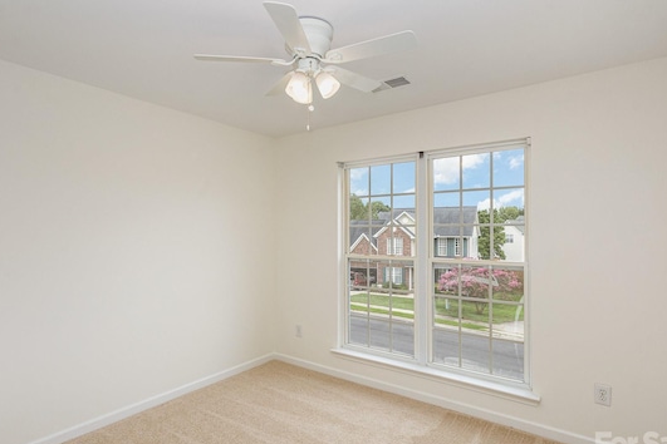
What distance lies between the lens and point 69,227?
103 inches

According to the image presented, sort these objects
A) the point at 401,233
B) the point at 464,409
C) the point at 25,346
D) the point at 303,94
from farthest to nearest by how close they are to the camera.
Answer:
the point at 401,233, the point at 464,409, the point at 25,346, the point at 303,94

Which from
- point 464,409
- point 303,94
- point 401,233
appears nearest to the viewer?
point 303,94

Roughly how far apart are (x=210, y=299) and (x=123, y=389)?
104 centimetres

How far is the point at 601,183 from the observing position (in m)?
2.57

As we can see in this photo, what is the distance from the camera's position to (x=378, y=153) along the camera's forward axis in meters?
3.58

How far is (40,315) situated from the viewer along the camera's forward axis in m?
2.45

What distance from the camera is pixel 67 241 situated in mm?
2605

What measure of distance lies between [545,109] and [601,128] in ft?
1.22

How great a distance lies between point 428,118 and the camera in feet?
10.8

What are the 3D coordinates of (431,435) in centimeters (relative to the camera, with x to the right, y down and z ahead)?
(70, 155, 266)

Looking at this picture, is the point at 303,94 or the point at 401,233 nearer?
the point at 303,94

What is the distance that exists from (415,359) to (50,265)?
299 centimetres

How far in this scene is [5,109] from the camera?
2.35m

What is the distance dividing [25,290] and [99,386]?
918 mm

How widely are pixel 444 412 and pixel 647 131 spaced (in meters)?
2.45

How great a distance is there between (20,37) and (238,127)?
1948 mm

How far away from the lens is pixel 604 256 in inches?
100

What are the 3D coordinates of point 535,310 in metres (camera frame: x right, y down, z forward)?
(1.49, 0.66, 2.78)

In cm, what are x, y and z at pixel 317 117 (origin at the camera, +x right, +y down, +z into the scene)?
(-16, -98, 358)

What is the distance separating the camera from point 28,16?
6.23 ft

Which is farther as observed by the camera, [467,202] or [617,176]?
[467,202]

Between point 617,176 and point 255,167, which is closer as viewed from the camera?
point 617,176
